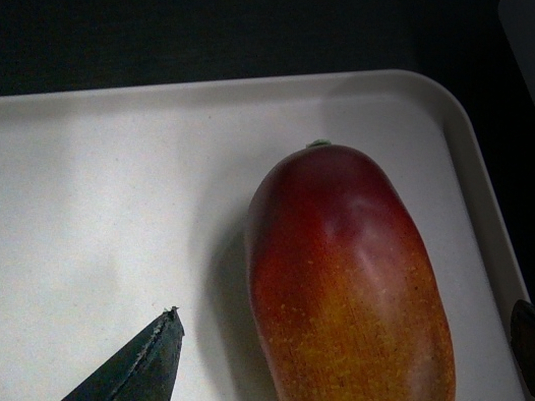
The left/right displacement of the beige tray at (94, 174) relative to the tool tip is 3.8 inches to the left.
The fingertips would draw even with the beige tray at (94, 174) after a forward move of 3.3 inches.
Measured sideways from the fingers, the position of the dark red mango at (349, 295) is 0.1 inches to the right.
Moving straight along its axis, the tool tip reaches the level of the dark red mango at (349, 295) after 0.3 inches.
